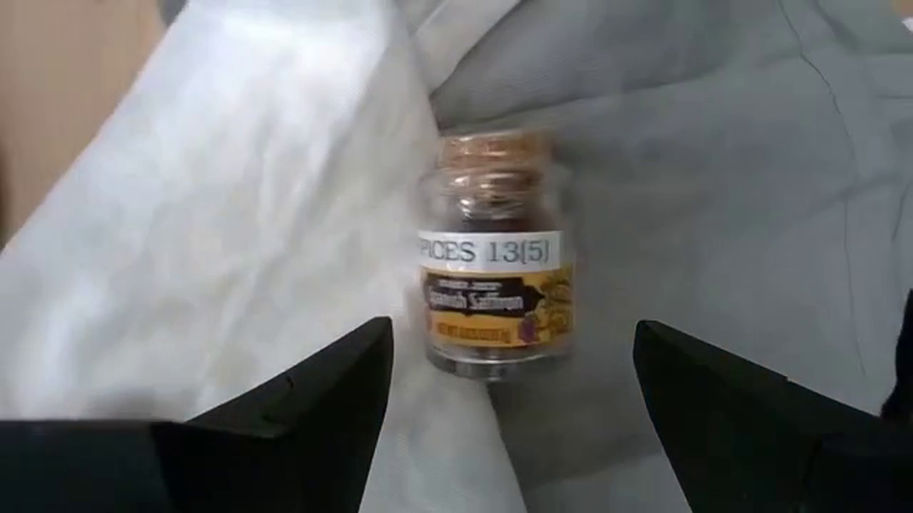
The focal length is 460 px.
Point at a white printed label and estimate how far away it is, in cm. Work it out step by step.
Location: (524, 251)
Opposite edges: (420, 252), (559, 252)
Apparent size = 559 - 420 = 139 px
Real size ~ 3.5 cm
Depth = focal length * real size / apparent size = 460 * 3.5 / 139 = 11.6 cm
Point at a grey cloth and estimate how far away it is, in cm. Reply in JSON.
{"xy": [723, 106], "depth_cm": 14.3}
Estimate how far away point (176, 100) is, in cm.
12.3
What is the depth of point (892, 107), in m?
0.15
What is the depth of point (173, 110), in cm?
12.3
